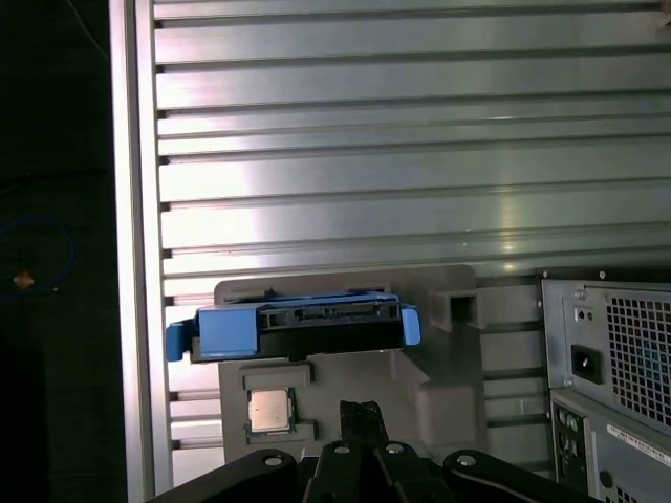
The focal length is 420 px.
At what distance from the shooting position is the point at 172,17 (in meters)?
0.355

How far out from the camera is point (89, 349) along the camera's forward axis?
1.142m

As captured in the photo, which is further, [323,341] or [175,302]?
[175,302]

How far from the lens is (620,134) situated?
1.189 feet

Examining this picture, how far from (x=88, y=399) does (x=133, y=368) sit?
0.996 meters

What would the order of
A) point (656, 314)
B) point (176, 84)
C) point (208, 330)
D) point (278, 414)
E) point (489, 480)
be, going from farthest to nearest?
point (176, 84) > point (278, 414) > point (656, 314) > point (208, 330) > point (489, 480)

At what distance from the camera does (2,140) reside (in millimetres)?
1162

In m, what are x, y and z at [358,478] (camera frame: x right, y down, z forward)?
(0.005, 0.052, 0.096)

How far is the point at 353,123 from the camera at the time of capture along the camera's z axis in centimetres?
35.6

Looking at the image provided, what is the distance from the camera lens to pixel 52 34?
1187mm

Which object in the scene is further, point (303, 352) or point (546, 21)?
point (546, 21)

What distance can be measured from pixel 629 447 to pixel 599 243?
0.571 ft

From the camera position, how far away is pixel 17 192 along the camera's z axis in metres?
1.156

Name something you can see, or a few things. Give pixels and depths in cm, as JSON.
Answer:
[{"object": "disk", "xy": [303, 326], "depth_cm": 19.5}]

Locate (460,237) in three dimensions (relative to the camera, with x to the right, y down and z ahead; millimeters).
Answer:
(107, -16, 355)

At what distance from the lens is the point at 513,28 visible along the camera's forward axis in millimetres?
361

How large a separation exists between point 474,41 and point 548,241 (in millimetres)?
187

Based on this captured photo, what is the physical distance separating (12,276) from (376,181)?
1236mm
